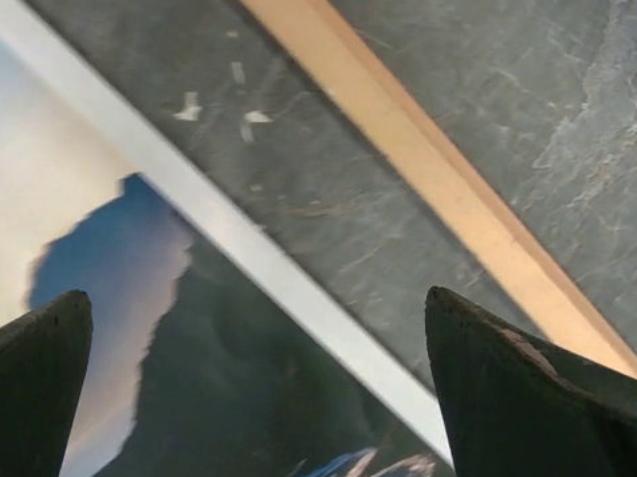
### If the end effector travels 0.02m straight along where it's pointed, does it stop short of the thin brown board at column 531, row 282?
yes

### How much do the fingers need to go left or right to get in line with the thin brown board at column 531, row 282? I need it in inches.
4.2in right

